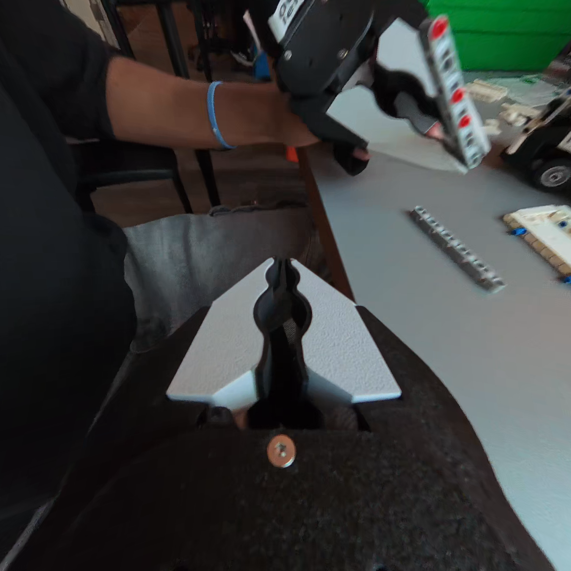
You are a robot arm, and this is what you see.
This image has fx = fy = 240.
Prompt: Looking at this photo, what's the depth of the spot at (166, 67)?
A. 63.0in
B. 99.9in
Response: B

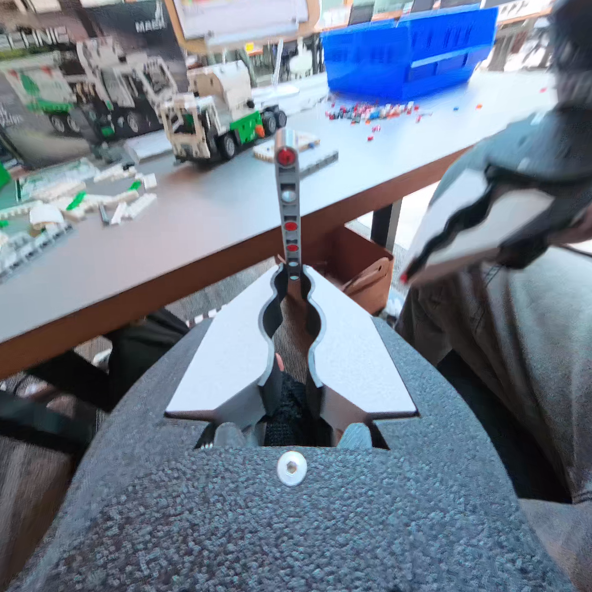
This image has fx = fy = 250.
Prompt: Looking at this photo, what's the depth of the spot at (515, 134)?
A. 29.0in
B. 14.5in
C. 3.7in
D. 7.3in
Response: D

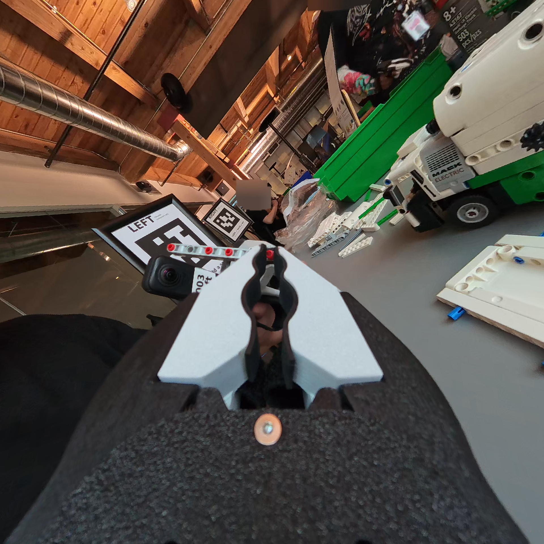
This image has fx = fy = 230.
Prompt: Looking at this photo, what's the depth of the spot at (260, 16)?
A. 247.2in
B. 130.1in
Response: B

